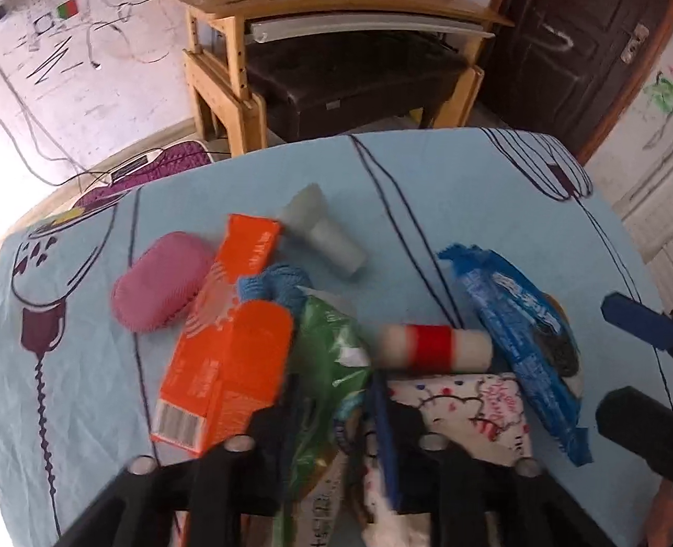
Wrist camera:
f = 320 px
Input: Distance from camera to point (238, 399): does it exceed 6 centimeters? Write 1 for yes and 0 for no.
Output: 1
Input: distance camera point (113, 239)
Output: 16.4 centimeters.
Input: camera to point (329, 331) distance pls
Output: 11.3 centimeters.
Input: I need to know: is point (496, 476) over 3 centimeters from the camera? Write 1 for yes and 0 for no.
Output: 1
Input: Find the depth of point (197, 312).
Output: 13.1 centimeters.
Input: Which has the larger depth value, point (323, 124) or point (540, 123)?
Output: Point (540, 123).
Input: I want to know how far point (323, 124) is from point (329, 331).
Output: 92.7 centimeters.
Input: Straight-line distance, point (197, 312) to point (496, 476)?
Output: 12.8 centimeters.
